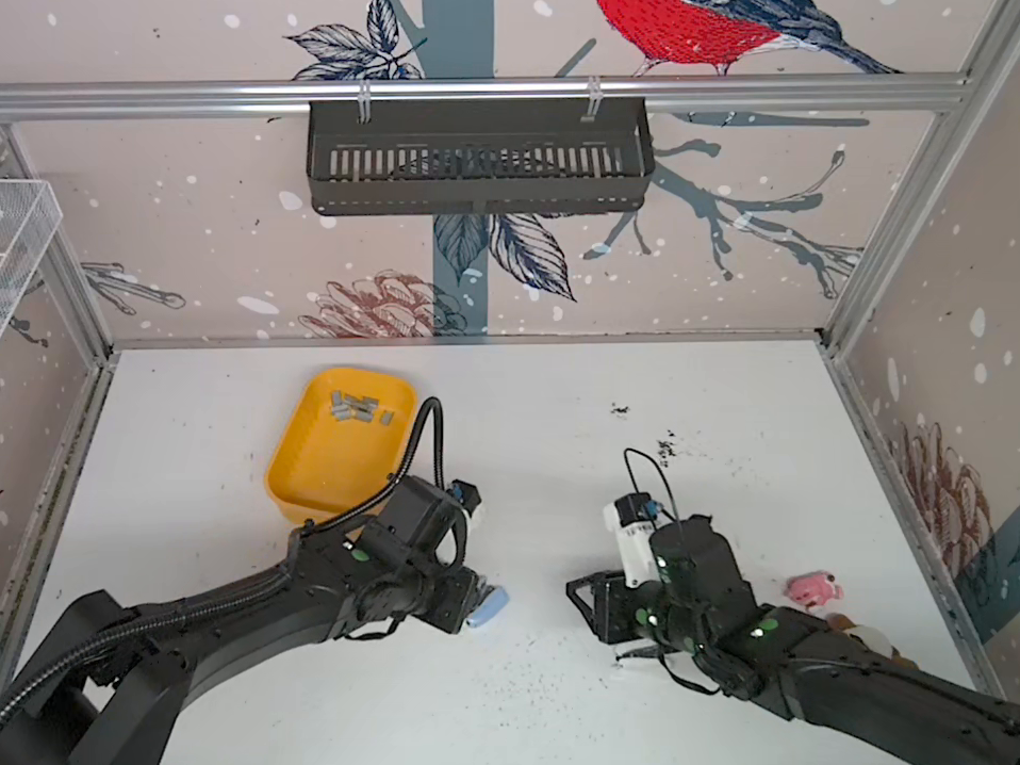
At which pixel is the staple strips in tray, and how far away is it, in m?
(343, 406), 1.147 m
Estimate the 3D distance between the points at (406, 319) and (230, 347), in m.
0.293
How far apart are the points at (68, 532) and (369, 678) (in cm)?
46.0
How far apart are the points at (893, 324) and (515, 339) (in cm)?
56.9
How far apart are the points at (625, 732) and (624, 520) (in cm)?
25.2
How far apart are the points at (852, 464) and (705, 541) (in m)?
0.548
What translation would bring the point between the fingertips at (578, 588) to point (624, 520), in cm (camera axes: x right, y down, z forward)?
3.1, -8.9, -8.2
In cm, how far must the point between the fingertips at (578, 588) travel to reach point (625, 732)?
16.3
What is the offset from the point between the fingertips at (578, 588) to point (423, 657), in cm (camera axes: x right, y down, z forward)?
-17.6, 9.0, 3.6
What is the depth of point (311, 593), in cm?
58.6
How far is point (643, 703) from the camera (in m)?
0.871
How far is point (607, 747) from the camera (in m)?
0.845
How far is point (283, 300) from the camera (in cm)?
122.7
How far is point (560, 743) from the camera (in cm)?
84.7
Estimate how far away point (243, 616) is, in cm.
52.9
